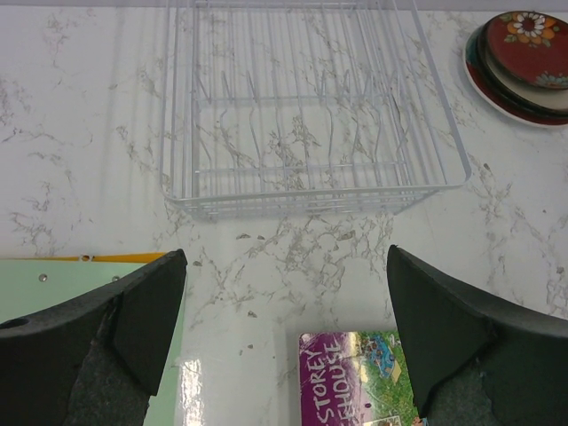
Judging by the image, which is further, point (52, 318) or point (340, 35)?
point (340, 35)

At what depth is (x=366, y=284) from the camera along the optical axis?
1.349 ft

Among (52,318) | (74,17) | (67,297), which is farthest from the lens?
(74,17)

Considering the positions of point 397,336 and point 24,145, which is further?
point 24,145

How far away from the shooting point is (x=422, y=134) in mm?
504

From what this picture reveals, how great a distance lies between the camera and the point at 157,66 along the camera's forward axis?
50.3 cm

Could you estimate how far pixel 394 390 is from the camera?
34.7 centimetres

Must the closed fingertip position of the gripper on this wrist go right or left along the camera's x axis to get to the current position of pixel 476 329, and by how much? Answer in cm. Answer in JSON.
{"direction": "right", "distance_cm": 4.4}

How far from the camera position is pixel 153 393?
116 mm

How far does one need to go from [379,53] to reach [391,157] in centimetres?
19.4

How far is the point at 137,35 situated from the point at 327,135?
1.075 feet

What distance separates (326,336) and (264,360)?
71mm

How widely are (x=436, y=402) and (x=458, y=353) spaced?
0.024 m

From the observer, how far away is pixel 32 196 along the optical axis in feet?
1.348

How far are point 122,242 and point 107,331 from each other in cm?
34.7

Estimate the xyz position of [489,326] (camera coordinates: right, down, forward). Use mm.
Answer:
(42, 24, 72)

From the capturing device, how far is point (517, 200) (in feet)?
1.568

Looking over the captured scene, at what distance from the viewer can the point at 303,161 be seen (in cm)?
46.6

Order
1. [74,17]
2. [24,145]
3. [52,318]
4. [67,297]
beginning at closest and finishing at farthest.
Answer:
[52,318] < [67,297] < [24,145] < [74,17]

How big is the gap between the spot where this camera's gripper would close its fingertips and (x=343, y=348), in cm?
24.5

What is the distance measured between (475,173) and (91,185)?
509mm

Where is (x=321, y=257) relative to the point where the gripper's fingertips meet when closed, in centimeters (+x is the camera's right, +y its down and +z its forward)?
(4.1, 3.4, 26.9)

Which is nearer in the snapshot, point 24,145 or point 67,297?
point 67,297

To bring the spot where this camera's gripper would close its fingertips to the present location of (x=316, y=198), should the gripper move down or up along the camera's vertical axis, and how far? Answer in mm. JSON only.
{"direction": "up", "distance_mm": 39}

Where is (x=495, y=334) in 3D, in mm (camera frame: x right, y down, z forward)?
(42, 24, 70)

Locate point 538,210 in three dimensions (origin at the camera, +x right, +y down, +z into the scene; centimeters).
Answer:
(34.4, -0.5, 47.5)

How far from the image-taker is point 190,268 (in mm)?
397
